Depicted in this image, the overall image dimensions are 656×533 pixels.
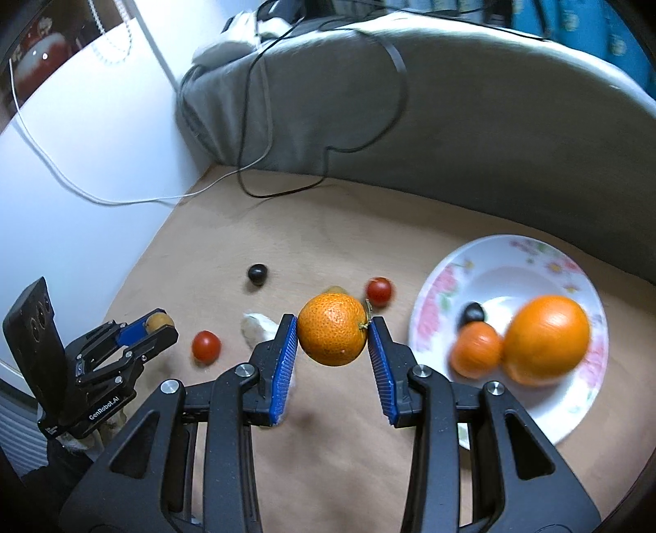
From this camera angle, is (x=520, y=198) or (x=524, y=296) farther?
(x=520, y=198)

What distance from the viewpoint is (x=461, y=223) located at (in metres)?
0.24

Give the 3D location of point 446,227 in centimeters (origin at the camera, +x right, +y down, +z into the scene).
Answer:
(11.9, -3.2, 23.9)

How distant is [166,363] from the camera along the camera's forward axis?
0.23 m

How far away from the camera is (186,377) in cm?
21.7

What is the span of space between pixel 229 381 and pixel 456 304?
174 mm

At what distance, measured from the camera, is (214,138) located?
0.37 meters

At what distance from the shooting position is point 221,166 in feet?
1.46

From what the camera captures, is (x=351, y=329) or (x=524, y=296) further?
(x=524, y=296)

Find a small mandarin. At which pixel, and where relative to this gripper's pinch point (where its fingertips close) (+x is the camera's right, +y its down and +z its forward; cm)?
(478, 355), offset (9.5, 2.6, 0.6)

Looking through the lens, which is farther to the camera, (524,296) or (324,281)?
(324,281)

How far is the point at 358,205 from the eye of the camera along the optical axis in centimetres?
28.7

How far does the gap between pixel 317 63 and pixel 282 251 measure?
205 millimetres

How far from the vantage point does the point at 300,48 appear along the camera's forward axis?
0.18 m

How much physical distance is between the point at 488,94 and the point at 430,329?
0.618 feet

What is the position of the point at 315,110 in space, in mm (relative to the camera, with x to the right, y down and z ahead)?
(-17, -165, 245)

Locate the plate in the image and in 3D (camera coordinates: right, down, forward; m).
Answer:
(513, 263), at (0.159, 0.003, 0.178)

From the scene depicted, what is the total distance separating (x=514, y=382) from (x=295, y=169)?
370mm

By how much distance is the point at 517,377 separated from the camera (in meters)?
0.12

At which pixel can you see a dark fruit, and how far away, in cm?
(472, 314), 16.8 cm
